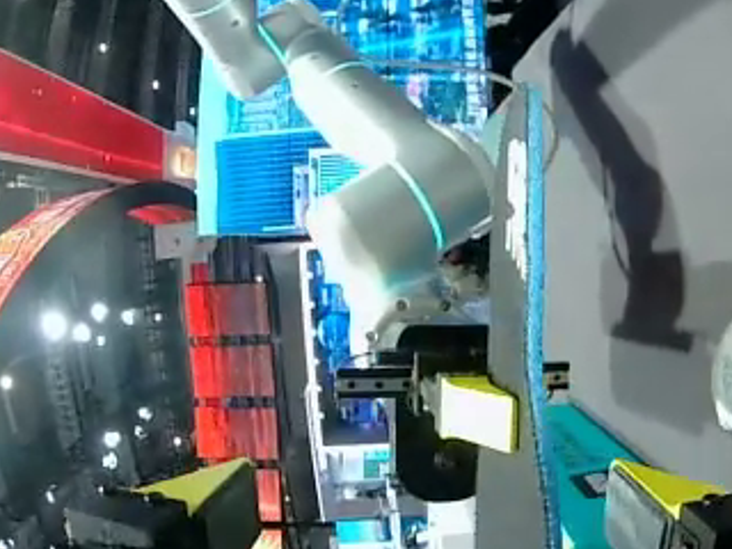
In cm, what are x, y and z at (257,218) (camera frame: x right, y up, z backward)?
(-53.4, 27.2, -232.1)

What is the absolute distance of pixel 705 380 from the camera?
13.82 inches

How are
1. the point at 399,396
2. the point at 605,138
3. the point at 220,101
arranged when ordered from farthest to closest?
1. the point at 220,101
2. the point at 605,138
3. the point at 399,396

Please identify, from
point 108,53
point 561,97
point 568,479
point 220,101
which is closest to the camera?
point 568,479

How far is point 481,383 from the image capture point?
191mm

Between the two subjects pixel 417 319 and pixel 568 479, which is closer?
pixel 417 319

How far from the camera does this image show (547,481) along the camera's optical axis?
136 millimetres

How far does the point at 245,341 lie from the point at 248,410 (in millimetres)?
1018

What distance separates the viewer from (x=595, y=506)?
1.269 ft

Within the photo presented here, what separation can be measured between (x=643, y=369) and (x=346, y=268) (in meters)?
0.343

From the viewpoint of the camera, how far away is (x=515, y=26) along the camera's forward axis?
9.228ft

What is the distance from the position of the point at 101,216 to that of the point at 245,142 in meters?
4.305

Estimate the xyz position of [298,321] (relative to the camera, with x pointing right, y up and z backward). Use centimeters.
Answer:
(-97.7, -66.1, -691.0)

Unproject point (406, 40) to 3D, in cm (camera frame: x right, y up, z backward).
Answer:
(17.0, 123.6, -234.3)

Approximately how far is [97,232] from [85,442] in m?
2.659

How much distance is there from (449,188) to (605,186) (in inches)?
10.03

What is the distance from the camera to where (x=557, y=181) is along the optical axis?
718 millimetres

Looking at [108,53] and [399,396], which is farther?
[108,53]

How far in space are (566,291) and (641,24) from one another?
41.8 centimetres

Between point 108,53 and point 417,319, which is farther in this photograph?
point 108,53

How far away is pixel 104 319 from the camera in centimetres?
576.8

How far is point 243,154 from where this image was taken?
2294 millimetres

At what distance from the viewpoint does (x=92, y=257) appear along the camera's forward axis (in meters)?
5.470
